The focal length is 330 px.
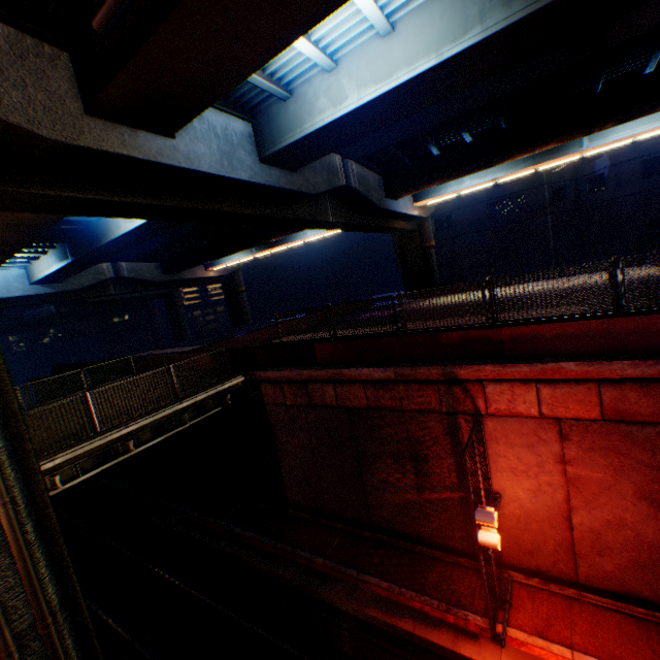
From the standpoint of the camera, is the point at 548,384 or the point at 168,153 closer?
the point at 548,384

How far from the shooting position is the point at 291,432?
13.2 m

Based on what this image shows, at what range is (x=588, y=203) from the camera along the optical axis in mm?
33094

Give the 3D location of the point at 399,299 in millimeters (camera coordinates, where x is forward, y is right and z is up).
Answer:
(9828, 2073, 906)

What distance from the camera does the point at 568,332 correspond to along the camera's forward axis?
25.3ft

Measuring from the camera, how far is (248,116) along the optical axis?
1142 centimetres

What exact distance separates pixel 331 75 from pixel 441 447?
37.6 ft

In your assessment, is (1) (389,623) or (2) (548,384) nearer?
(2) (548,384)

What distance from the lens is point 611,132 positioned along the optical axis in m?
18.7

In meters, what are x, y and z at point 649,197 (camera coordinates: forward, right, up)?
(29.84, 28.86, 11.98)

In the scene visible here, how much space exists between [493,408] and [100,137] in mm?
11660

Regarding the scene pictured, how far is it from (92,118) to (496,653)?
50.4 ft

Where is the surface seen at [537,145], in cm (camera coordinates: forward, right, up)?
(1670, 1052, 932)

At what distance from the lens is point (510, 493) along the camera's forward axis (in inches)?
356

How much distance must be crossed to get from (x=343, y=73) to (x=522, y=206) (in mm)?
33194

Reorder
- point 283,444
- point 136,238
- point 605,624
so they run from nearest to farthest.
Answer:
point 605,624, point 283,444, point 136,238

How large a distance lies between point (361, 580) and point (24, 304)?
3259 centimetres

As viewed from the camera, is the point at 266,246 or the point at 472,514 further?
the point at 266,246

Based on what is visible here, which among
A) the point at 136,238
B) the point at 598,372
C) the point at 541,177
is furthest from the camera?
the point at 541,177

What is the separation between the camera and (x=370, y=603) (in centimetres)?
943

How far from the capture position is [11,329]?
58.1 m

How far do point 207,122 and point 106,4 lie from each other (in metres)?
4.46

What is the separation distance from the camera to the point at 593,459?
25.7 feet
